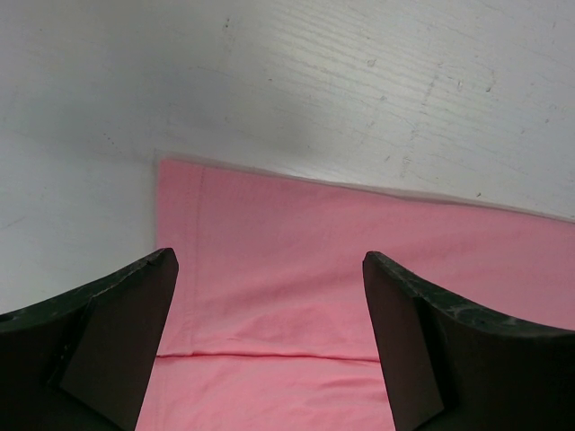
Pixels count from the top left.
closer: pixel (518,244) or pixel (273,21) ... pixel (273,21)
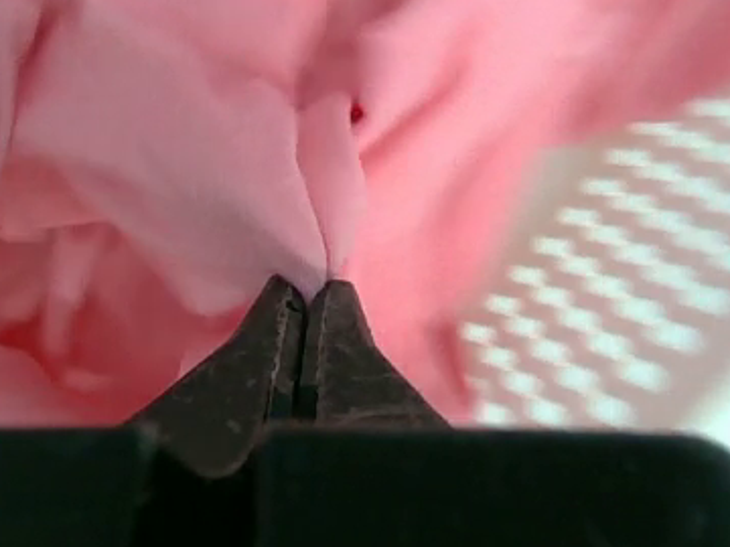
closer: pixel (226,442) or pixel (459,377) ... pixel (226,442)
